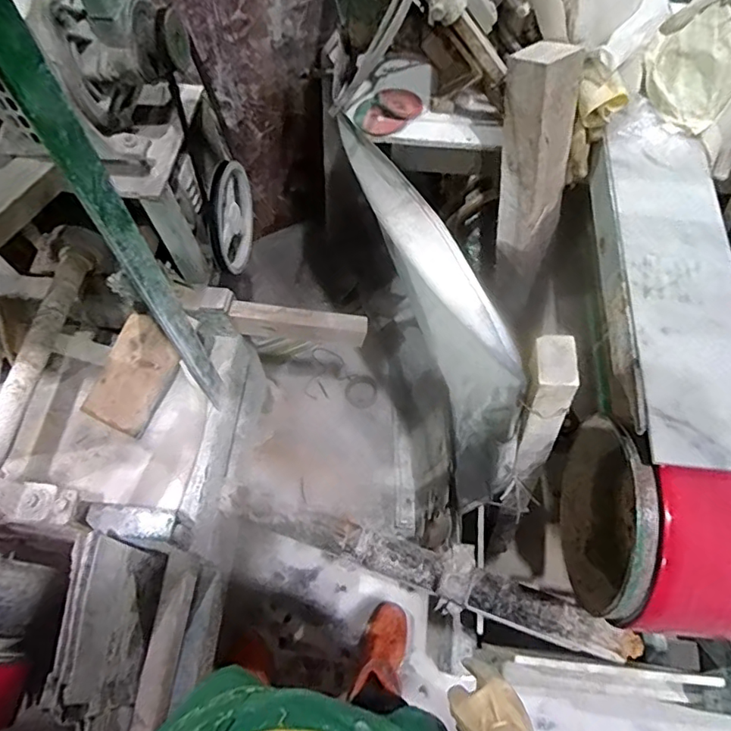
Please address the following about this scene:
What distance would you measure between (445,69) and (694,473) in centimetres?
80.9

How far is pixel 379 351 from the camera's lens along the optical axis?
57.90 inches

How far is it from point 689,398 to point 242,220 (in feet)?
2.800

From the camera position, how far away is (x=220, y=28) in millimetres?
1080

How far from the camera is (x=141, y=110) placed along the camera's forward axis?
89.4 centimetres

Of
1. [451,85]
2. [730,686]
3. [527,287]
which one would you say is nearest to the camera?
[730,686]

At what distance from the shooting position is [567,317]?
1.013m

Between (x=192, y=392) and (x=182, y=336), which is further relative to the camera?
(x=192, y=392)

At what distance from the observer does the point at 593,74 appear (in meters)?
0.783

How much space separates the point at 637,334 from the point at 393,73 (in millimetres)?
708

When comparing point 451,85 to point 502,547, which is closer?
point 451,85

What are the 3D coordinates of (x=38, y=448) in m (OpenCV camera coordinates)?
(-0.592, 0.151, 0.961)

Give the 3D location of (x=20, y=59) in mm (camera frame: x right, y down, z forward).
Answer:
(-287, -254, 443)

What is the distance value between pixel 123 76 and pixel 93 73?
0.040m

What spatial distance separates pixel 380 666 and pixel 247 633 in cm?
32.6

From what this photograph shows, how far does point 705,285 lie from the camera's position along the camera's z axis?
2.252ft

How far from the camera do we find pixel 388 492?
1328 millimetres

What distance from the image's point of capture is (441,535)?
1.130 m

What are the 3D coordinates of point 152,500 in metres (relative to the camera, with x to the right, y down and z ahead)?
(-0.365, 0.231, 0.905)

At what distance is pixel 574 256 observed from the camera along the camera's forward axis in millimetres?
1012

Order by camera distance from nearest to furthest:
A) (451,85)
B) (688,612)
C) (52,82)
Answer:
(52,82)
(688,612)
(451,85)

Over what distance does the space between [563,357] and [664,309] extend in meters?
0.148

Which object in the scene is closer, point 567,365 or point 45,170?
point 567,365
